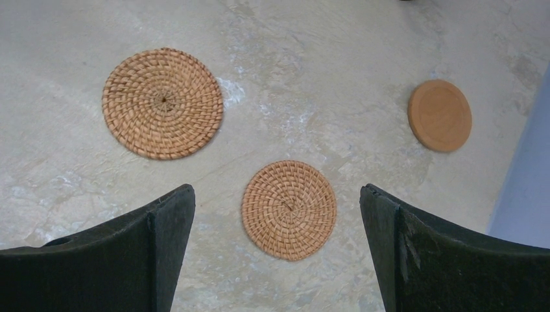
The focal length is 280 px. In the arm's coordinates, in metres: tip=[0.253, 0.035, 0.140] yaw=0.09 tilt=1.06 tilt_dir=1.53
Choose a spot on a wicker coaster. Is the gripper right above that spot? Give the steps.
Wicker coaster: at (163, 101)
Where the gripper would land: (248, 196)
Error right in the picture ≈ -0.083 m
Error up in the picture ≈ 0.089 m
Picture right, in the arm's axes = (cos(yaw), sin(yaw)) = (cos(0.09), sin(0.09)) = (0.996, 0.090)
Picture up, in the arm's axes = (-sin(yaw), cos(yaw)) = (-0.090, 0.996)
Move = error right × picture right + error up × picture up = -0.083 × (0.996, 0.090) + 0.089 × (-0.090, 0.996) = (-0.091, 0.081) m
New position = tip + move = (0.253, 0.035) + (-0.091, 0.081) = (0.162, 0.116) m
Length of the move = √((-0.091)² + 0.081²) = 0.122 m
Lined up (within 0.02 m)? 0.122 ≥ 0.02, so no
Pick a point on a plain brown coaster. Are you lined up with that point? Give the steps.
Plain brown coaster: at (440, 114)
Where the gripper would land: (248, 196)
Error right in the picture ≈ 0.231 m
Error up in the picture ≈ 0.099 m
Picture right, in the arm's axes = (cos(yaw), sin(yaw)) = (cos(0.09), sin(0.09)) = (0.996, 0.090)
Picture up, in the arm's axes = (-sin(yaw), cos(yaw)) = (-0.090, 0.996)
Move = error right × picture right + error up × picture up = 0.231 × (0.996, 0.090) + 0.099 × (-0.090, 0.996) = (0.221, 0.119) m
New position = tip + move = (0.253, 0.035) + (0.221, 0.119) = (0.474, 0.154) m
Length of the move = √(0.221² + 0.119²) = 0.251 m
Lined up (within 0.02 m)? 0.251 ≥ 0.02, so no
